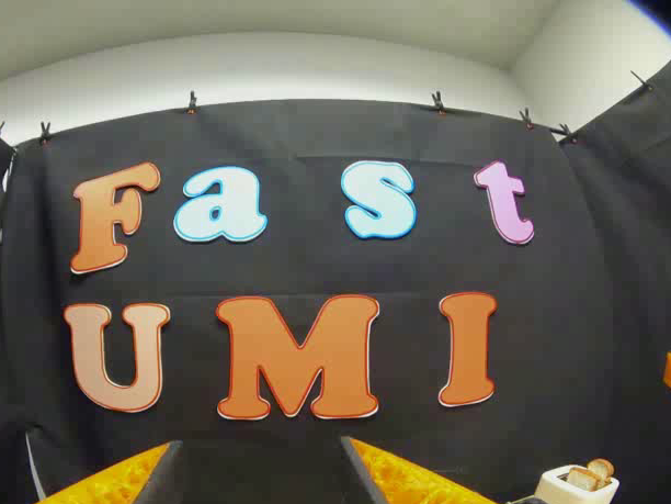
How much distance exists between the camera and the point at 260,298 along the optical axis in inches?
30.90

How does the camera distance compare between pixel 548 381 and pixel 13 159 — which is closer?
pixel 548 381

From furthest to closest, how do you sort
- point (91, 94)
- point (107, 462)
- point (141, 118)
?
point (91, 94) > point (141, 118) > point (107, 462)

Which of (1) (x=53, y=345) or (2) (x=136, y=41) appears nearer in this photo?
(1) (x=53, y=345)

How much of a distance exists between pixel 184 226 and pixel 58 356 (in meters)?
0.612

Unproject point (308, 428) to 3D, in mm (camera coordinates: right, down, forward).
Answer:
(-42, 439, 683)

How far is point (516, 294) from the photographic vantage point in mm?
769

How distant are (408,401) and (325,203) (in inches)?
22.10

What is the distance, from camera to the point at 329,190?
88.4 cm

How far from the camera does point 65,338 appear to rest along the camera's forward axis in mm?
773

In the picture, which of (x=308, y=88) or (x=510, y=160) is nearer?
(x=510, y=160)

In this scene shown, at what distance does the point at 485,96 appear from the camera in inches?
70.27

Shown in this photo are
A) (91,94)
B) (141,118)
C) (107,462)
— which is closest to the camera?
(107,462)

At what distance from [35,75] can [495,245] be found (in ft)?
8.641

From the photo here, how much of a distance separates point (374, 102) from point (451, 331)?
77.2cm

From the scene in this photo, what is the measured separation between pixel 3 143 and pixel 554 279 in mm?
1818

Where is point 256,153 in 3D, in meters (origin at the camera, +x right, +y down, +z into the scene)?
(-0.212, -0.323, 0.944)

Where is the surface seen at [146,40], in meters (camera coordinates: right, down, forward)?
(-1.032, -1.568, 1.574)

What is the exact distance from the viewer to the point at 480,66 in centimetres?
185.6

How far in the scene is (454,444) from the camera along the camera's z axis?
0.641 meters

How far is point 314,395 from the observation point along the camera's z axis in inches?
27.92

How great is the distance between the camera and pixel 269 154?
939 millimetres

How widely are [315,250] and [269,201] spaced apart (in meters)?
0.195
